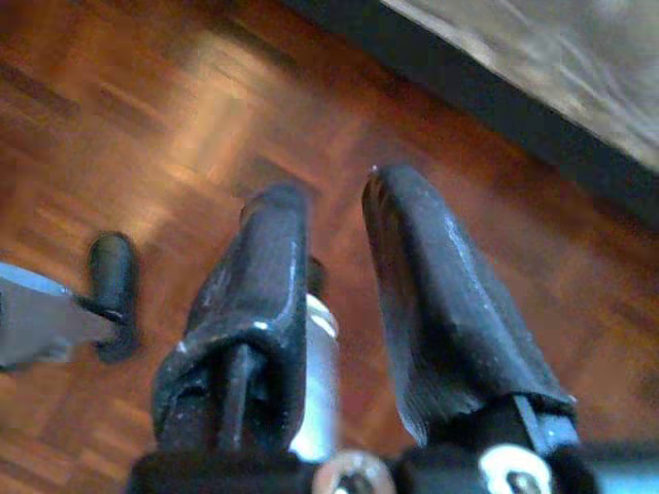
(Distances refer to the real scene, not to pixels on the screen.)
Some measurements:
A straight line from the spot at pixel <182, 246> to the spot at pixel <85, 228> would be 16 cm long.
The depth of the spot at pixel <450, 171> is 65 cm.
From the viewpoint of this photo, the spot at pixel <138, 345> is 68 cm away.
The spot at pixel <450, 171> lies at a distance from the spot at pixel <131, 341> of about 58 cm.
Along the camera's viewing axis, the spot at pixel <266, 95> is 63 cm out.
